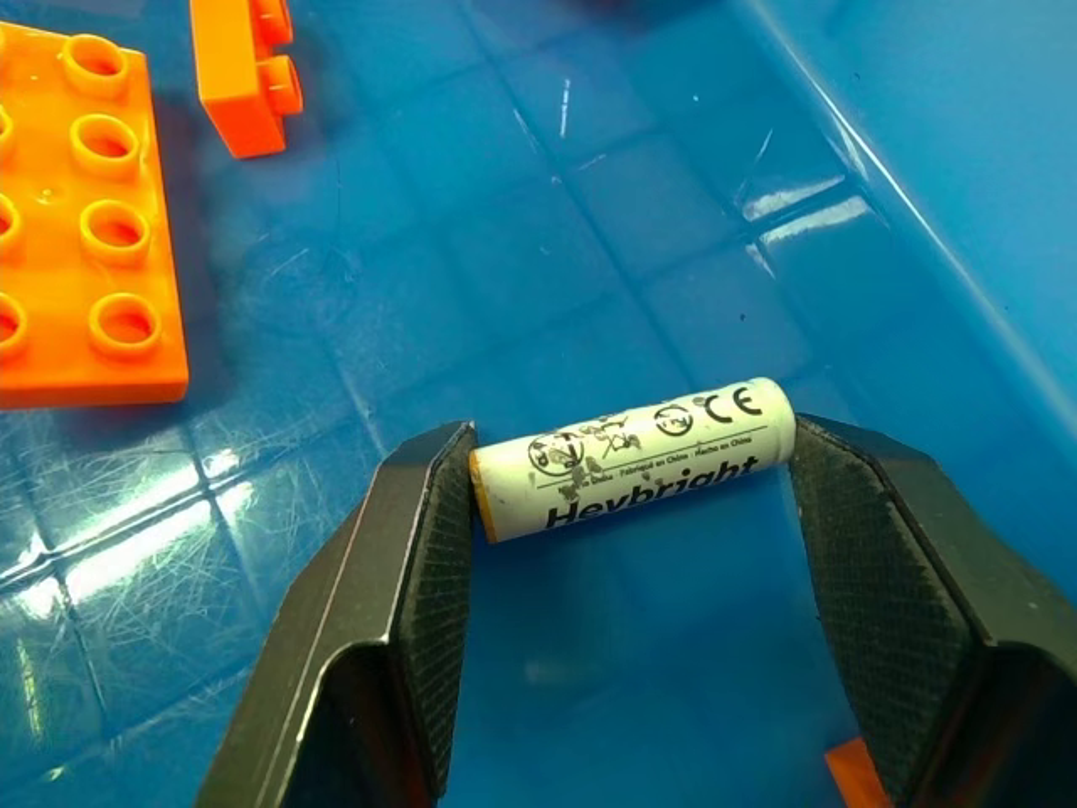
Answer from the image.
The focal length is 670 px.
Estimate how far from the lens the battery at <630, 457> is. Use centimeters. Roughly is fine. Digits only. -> 10
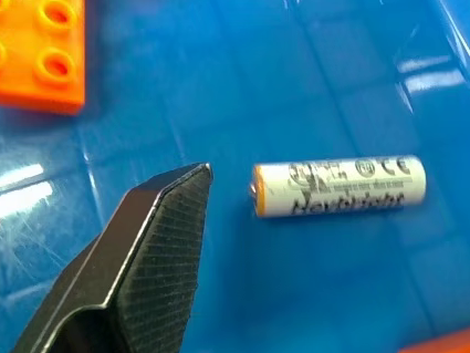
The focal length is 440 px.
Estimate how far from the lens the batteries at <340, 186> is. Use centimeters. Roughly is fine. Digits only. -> 11
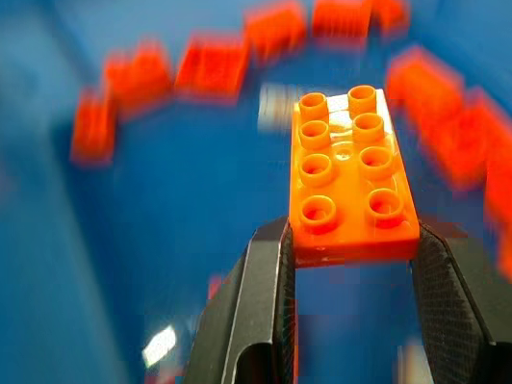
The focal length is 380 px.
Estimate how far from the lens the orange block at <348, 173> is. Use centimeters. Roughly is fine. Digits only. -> 10
